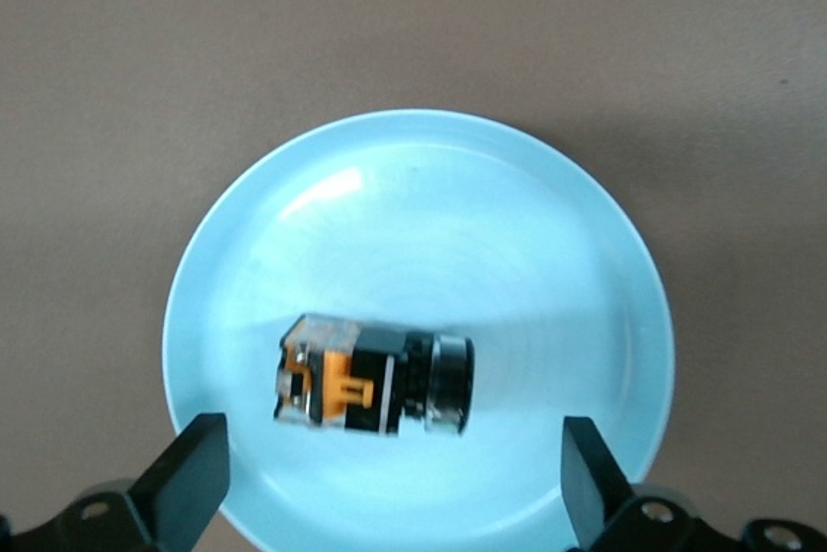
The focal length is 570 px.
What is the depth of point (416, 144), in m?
0.204
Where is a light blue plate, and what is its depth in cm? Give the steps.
Position in the image: (420, 218)
Endpoints: (164, 344), (672, 344)
Size in the image = 672 - 164 = 508 px
Actual size ≈ 18.4 cm
Depth = focal length × actual size / size in the image = 570 × 18.4 / 508 = 20.6 cm
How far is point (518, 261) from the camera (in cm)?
21.3
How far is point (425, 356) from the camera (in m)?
0.200
